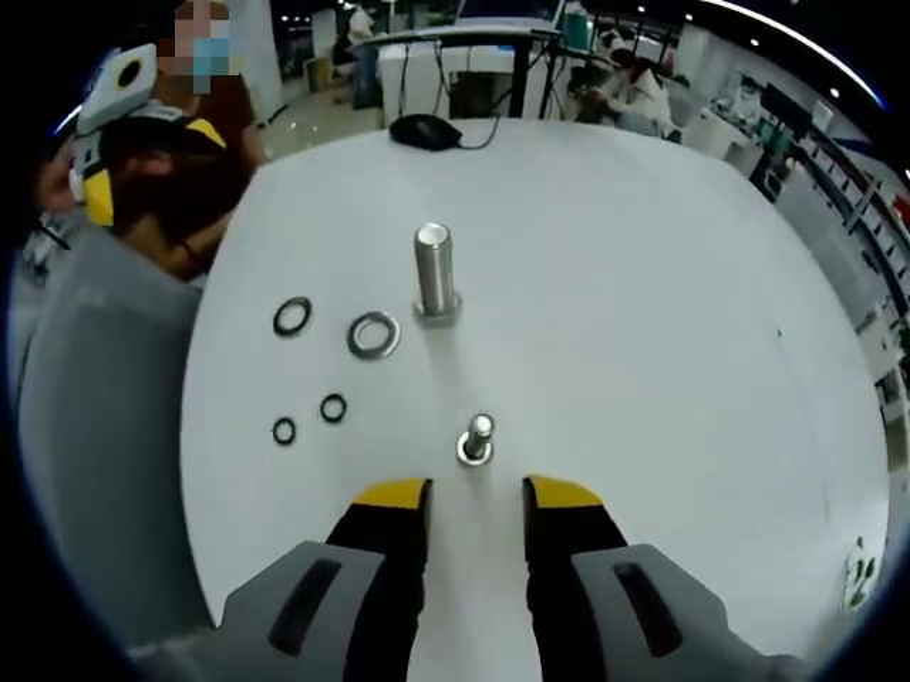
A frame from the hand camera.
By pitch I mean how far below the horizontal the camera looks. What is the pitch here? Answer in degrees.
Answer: 60
